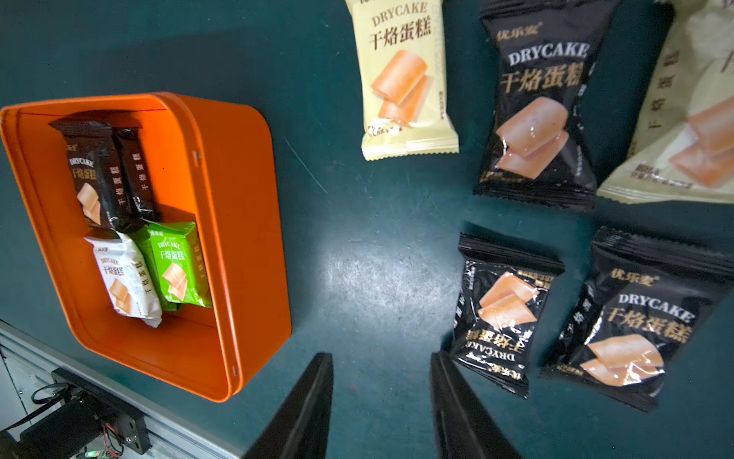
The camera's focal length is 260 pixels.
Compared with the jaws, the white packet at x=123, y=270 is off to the left.
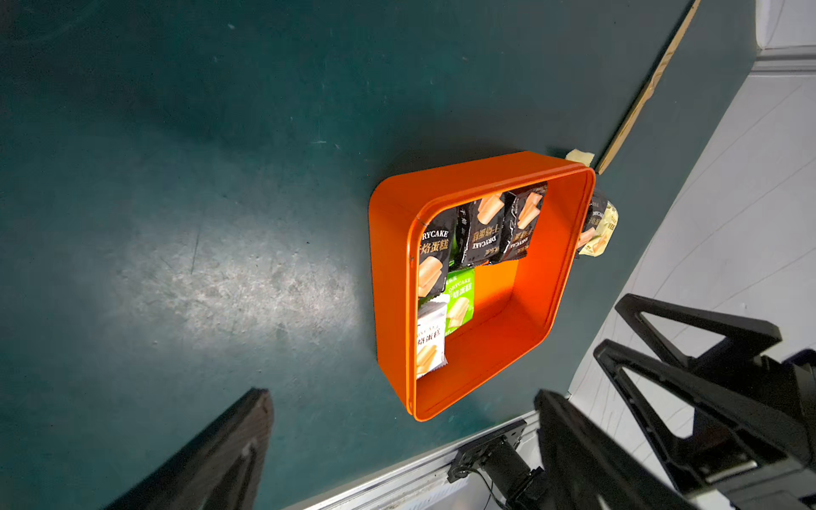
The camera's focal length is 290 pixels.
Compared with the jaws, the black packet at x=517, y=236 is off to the right.
